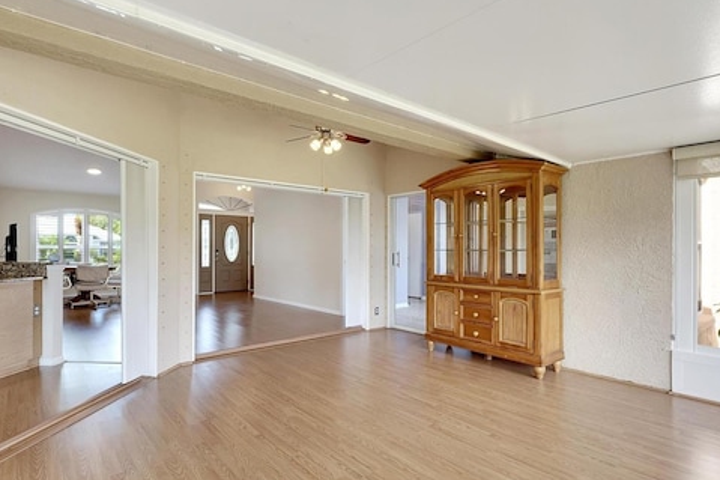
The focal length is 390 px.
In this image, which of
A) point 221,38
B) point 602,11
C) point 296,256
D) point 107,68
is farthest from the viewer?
point 296,256

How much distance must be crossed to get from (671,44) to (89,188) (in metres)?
10.8

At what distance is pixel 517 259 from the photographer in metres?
4.10

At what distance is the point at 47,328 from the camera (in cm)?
428

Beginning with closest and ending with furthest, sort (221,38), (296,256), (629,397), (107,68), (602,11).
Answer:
(602,11)
(221,38)
(107,68)
(629,397)
(296,256)

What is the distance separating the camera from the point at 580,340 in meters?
4.04

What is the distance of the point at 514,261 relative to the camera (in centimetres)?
412

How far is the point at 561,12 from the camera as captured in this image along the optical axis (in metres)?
1.53

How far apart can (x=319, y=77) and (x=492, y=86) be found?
3.31 feet

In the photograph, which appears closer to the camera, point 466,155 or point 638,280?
point 638,280

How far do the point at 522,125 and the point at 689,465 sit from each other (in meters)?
2.47

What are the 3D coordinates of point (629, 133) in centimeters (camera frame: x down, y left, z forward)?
(-85, -216, 309)

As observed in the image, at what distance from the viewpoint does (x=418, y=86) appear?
7.80 feet

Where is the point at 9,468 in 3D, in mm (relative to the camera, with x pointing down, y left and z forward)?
(1320, 2012, 2287)

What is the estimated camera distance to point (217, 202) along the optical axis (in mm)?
10166

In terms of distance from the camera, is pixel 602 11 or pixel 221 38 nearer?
pixel 602 11

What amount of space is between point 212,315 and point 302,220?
2.50m

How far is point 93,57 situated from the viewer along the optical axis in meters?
2.11

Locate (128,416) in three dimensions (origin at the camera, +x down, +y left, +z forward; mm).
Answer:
(1343, 1754, 3000)

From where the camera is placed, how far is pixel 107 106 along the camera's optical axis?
3259mm

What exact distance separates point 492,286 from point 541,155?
4.71 feet

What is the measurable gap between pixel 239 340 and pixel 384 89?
4060 mm
